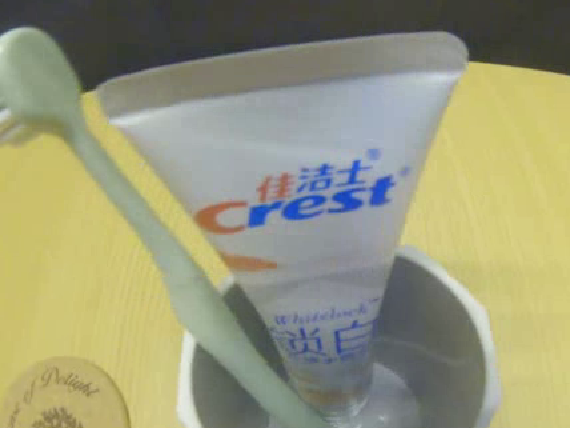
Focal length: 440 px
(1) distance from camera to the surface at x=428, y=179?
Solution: 251 mm.
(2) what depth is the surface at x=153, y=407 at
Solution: Looks like 181 mm.
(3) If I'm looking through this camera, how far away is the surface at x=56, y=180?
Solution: It's 303 mm away.
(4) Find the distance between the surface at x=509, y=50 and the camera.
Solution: Around 397 mm.
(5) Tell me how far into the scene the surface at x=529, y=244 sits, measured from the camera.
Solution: 212 mm or so.
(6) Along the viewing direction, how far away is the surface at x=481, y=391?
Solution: Depth: 77 mm.
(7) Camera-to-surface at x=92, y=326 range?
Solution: Looks like 215 mm.
